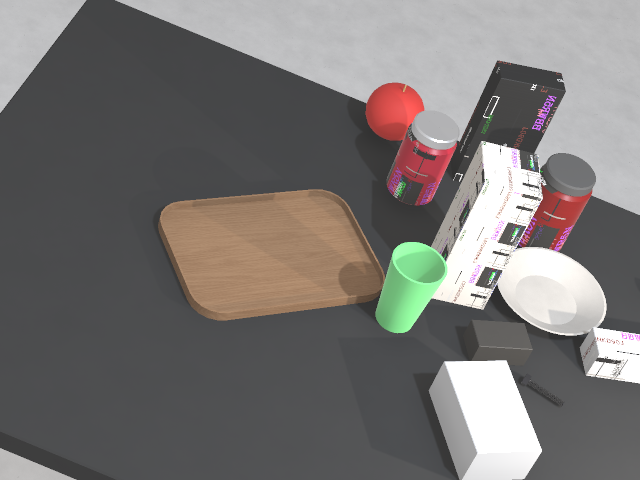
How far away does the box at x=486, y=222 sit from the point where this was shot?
1.6 m.
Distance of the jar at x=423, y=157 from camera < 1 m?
No.
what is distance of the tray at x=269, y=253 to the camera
1.7 m.
